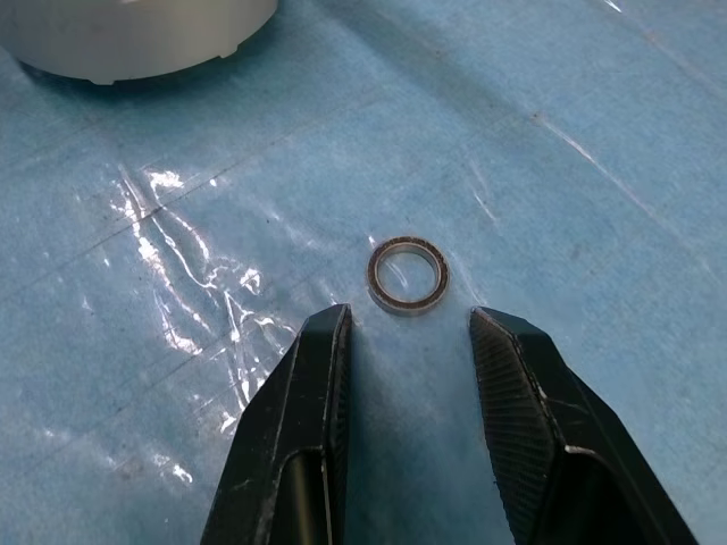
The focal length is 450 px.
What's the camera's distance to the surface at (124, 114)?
5.1 in
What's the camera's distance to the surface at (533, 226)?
4.8 in
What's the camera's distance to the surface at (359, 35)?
5.9 in
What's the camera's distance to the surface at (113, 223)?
4.5 in
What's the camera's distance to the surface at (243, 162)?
4.9 in
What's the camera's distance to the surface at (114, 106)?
5.1 in
